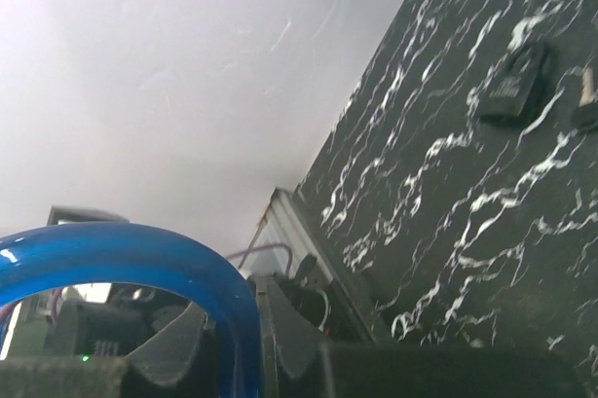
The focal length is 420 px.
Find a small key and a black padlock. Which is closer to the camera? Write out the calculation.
Small key: pixel (588, 118), depth ~ 37.3 cm
Black padlock: pixel (508, 108), depth ~ 42.1 cm
Compare the depths: 37.3 < 42.1
Closer to the camera: small key
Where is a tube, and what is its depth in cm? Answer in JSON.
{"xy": [61, 255], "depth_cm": 9.3}
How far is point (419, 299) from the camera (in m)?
0.497
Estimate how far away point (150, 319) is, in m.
0.341
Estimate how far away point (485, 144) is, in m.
0.467
